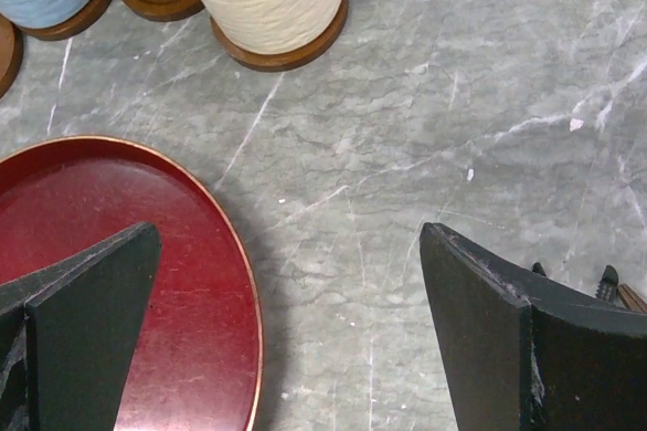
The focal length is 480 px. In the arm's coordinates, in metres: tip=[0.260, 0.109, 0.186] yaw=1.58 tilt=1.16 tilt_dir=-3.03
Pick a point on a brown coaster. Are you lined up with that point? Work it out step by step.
Brown coaster: pixel (85, 19)
Going straight down, the gripper lands at: (362, 274)
Error right in the picture ≈ -0.229 m
Error up in the picture ≈ 0.217 m
Picture right, in the arm's axes = (cos(yaw), sin(yaw)) = (cos(1.58), sin(1.58)) = (-0.009, 1.000)
Picture up, in the arm's axes = (-sin(yaw), cos(yaw)) = (-1.000, -0.009)
Move = error right * picture right + error up * picture up = -0.229 * (-0.009, 1.000) + 0.217 * (-1.000, -0.009) = (-0.215, -0.231) m
Target = tip + move = (0.260, 0.109) + (-0.215, -0.231) = (0.045, -0.122) m
Length of the move = sqrt((-0.215)^2 + (-0.231)^2) = 0.316 m
Lined up (within 0.02 m)? 0.316 >= 0.02, so no
